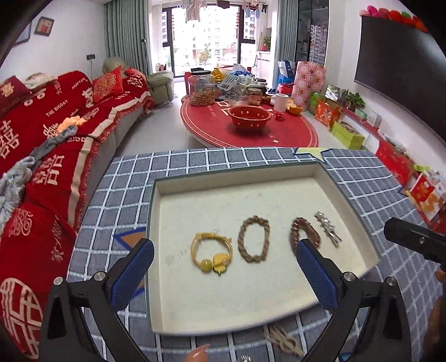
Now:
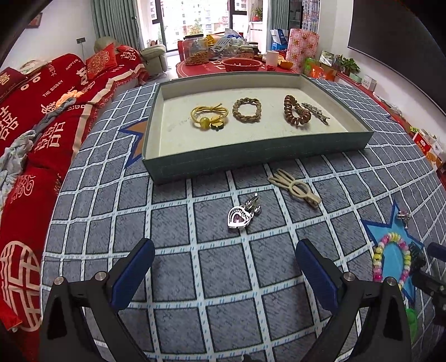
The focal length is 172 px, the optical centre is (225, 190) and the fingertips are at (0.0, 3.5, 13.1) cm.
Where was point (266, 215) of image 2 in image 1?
out of view
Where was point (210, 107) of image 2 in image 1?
[212, 234]
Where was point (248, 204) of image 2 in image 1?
[242, 358]
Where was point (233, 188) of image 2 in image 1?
[231, 343]
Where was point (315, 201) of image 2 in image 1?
[299, 355]
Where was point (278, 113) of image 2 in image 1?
[286, 239]
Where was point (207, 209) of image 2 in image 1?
[208, 360]
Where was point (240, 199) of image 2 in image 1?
[236, 354]
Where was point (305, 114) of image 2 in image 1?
[316, 240]
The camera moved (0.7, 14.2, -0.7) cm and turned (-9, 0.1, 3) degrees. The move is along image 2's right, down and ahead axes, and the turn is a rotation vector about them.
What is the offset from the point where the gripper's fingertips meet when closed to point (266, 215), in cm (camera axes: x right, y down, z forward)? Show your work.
In image 1: out of view, so can't triangulate
Depth ≈ 14.1 cm
Right of the camera = (x − centre x) × depth / focal length = (266 − 225) × 14.1 / 172 = 3.4 cm
Down from the camera = (y − centre y) × depth / focal length = (215 − 190) × 14.1 / 172 = 2.0 cm
Offset = (right, down, depth) − fingertips = (3.4, 2.0, 14.1) − (0.0, 3.5, 13.1) = (3.4, -1.5, 1.0) cm
Between the fingers? maybe
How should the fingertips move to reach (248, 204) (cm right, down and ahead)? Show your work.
In image 1: (242, 358)
Lens distortion: too large to triangulate
Depth ≈ 14.0 cm
Right of the camera = (x − centre x) × depth / focal length = (248 − 225) × 14.0 / 172 = 1.9 cm
Down from the camera = (y − centre y) × depth / focal length = (204 − 190) × 14.0 / 172 = 1.1 cm
Offset = (right, down, depth) − fingertips = (1.9, 1.1, 14.0) − (0.0, 3.5, 13.1) = (1.9, -2.4, 0.9) cm
Between the fingers? no
